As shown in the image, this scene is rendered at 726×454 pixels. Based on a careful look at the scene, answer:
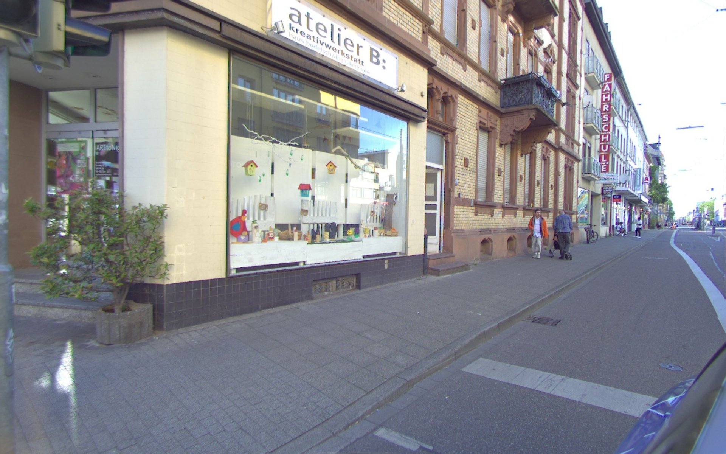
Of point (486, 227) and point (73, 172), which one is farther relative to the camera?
point (486, 227)

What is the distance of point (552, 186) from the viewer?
16992mm

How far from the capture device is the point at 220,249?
4627 millimetres

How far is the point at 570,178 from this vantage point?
19178mm

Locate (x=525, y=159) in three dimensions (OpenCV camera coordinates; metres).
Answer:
(6.24, -2.25, 14.00)

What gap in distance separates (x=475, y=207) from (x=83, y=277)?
9.30 meters

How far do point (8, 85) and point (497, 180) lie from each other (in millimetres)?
11801

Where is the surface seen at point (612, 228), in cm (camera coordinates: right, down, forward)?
(2127, 45, 3140)

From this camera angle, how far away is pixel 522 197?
13.8 m

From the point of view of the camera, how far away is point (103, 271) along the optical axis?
364 cm

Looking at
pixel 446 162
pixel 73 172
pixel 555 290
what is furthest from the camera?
pixel 446 162

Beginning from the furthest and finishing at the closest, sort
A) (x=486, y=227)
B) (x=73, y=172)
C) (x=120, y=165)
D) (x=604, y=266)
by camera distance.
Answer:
(x=604, y=266) → (x=486, y=227) → (x=73, y=172) → (x=120, y=165)

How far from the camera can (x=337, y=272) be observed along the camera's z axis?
6.13 meters

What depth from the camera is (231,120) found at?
15.0ft

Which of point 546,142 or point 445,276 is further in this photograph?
point 546,142

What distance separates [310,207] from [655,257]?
15623 millimetres

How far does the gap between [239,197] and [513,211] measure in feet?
34.4

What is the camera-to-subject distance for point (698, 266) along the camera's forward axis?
488 inches

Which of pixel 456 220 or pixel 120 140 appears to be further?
pixel 456 220

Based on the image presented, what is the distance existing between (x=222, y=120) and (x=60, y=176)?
3.54m

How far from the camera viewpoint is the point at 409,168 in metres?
7.67

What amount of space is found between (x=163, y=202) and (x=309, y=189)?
2.82 m

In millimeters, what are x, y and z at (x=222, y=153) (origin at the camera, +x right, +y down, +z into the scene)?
(-1667, -810, 4601)
